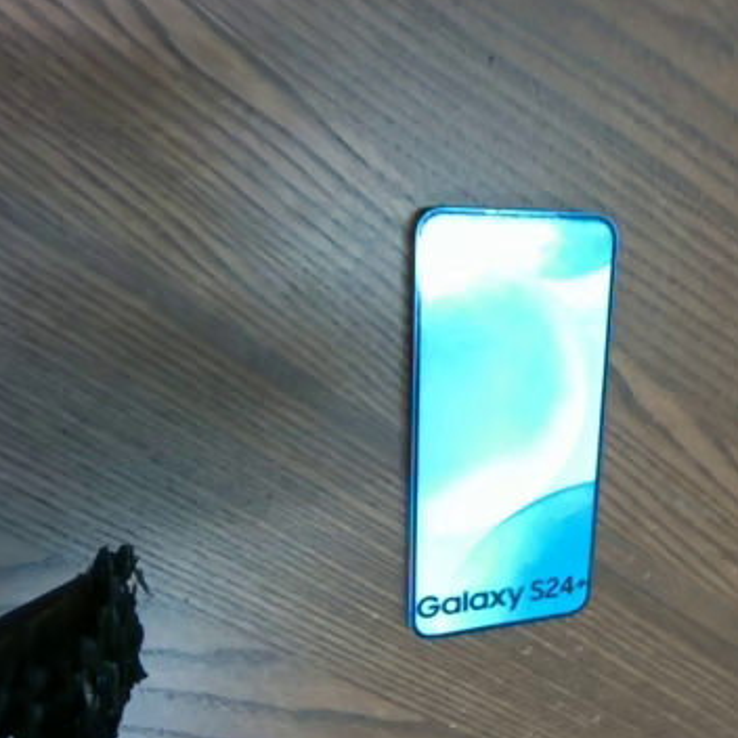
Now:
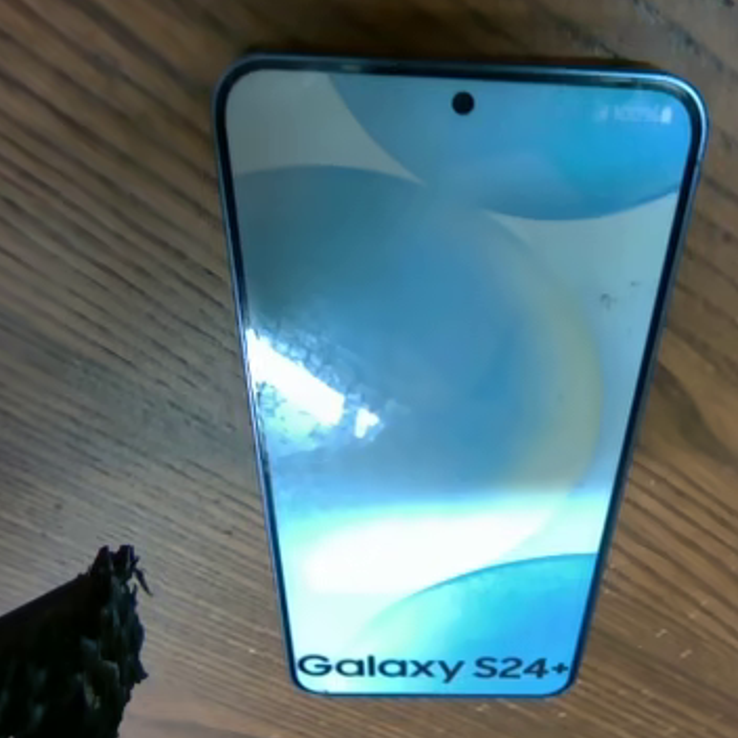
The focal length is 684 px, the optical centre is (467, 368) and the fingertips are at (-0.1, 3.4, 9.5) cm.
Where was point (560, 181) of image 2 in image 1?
[562, 262]
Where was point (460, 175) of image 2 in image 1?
[521, 261]
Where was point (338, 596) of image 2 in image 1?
[446, 540]
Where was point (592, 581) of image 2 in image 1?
[593, 506]
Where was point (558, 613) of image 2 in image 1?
[577, 534]
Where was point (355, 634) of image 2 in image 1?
[455, 573]
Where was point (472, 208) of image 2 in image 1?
[528, 277]
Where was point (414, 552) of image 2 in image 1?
[494, 495]
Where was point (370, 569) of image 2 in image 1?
[469, 513]
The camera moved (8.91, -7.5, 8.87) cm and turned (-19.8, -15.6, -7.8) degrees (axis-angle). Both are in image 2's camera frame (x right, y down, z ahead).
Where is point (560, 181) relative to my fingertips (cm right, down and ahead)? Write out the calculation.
Match in image 1: (562, 262)
Lens distortion: small
With the camera's turn undone = (562, 262) rotated by (19.8, 15.6, 7.8) degrees = (828, 4)
Parallax in x = 828 - 560 = 268 px
Pixels from centre = 828 - 467 = 361 px
Depth = (focal length * move right - pixels from centre * move ahead) / parallax = (684 * 8.91 - 361 * 8.87) / 268 = (6094.44 - 3202.07) / 268 = 2892.37 / 268 = 10.8 cm
Right of the camera = (x - centre x) * depth / focal length = (560 - 467) * 10.8 / 684 = 1.5 cm
Down from the camera = (y - centre y) * depth / focal length = (181 - 368) * 10.8 / 684 = -3.0 cm
Offset = (right, down, depth) - fingertips = (1.5, -3.0, 10.8) - (-0.1, 3.4, 9.5) = (1.6, -6.4, 1.3) cm
Would the fingertips close on that exact spot? no
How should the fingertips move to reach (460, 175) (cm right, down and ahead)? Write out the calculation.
Match in image 1: (521, 261)
Lens distortion: small
With the camera's turn undone = (521, 261) rotated by (19.8, 15.6, 7.8) degrees = (775, 0)
Parallax in x = 775 - 460 = 315 px
Pixels from centre = 775 - 467 = 308 px
Depth = (focal length * move right - pixels from centre * move ahead) / parallax = (684 * 8.91 - 308 * 8.87) / 315 = (6094.44 - 2731.96) / 315 = 3362.48 / 315 = 10.7 cm
Right of the camera = (x - centre x) * depth / focal length = (460 - 467) * 10.7 / 684 = -0.1 cm
Down from the camera = (y - centre y) * depth / focal length = (175 - 368) * 10.7 / 684 = -3.0 cm
Offset = (right, down, depth) - fingertips = (-0.1, -3.0, 10.7) - (-0.1, 3.4, 9.5) = (0.0, -6.4, 1.2) cm
Would the fingertips close on that exact spot? no
